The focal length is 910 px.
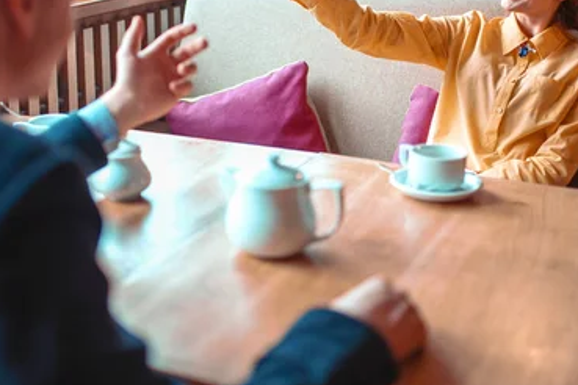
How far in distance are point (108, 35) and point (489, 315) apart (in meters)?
2.09

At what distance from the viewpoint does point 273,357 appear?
0.83 m

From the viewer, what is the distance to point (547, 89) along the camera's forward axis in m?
2.00

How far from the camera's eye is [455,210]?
1.45m

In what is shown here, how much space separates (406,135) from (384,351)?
1504mm

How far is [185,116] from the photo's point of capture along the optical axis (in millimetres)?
2515

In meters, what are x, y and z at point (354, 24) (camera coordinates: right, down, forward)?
(0.15, -0.38, 2.05)

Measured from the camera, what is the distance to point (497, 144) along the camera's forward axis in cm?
204

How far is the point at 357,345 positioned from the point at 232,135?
5.50 ft

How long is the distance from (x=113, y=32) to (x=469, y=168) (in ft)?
4.52

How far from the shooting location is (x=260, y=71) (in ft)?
8.70

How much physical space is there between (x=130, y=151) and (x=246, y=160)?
1.00 ft

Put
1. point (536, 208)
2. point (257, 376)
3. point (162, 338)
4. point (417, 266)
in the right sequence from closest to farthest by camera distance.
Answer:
point (257, 376)
point (162, 338)
point (417, 266)
point (536, 208)

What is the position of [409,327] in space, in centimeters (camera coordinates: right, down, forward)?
(12, 14, 95)

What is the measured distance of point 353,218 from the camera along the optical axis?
4.60ft

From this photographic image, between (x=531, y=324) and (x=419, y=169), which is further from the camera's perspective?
(x=419, y=169)

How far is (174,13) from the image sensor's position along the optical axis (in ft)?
10.8

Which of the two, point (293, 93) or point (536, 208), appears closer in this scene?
point (536, 208)

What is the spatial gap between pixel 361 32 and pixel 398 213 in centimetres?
76

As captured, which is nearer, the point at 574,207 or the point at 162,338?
the point at 162,338

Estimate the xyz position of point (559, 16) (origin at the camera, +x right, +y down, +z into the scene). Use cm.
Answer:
(61, -40, 206)

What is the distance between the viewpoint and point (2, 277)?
24.5 inches

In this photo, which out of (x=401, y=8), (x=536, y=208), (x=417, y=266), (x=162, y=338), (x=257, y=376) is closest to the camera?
(x=257, y=376)
